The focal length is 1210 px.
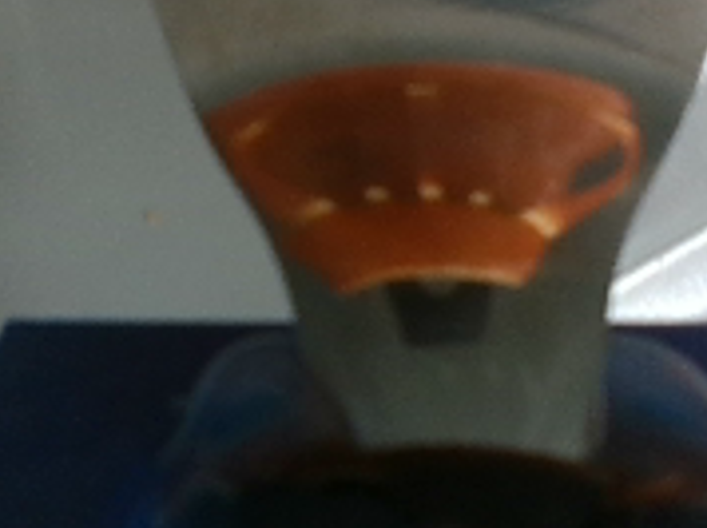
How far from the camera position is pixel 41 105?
0.439ft

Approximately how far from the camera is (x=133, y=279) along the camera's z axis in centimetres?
13.3

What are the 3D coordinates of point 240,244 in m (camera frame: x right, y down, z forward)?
(-0.012, -0.002, 0.133)

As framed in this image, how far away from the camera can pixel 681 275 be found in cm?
14.2

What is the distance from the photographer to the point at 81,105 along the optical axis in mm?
134

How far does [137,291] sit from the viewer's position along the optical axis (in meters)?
0.132

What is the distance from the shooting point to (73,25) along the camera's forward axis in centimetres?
13.4

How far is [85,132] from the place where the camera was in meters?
0.134

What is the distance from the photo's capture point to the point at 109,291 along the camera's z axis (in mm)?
132

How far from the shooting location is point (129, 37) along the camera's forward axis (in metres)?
0.134
